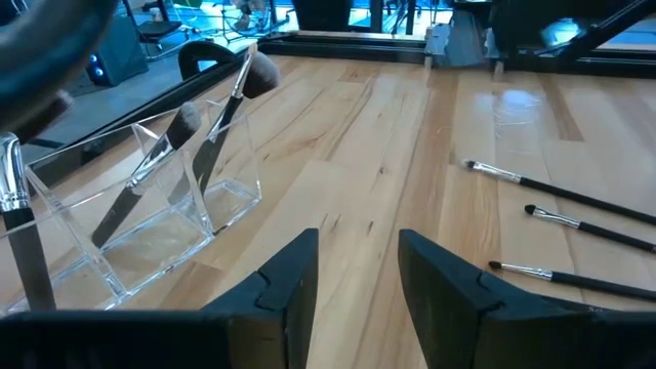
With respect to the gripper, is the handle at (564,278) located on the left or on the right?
Right, as far as I can tell.
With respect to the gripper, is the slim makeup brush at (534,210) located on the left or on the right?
Right, as far as I can tell.
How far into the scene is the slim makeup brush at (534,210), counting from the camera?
The camera is 26.1 centimetres from the slim makeup brush at (534,210).
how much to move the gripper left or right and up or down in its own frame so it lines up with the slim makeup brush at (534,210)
To center the slim makeup brush at (534,210) on the tool axis, the gripper moves 15.1 centimetres right and 5.0 centimetres down.
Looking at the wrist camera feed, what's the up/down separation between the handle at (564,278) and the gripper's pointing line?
6.9 centimetres down.
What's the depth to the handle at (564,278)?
It's 20.8 centimetres away.
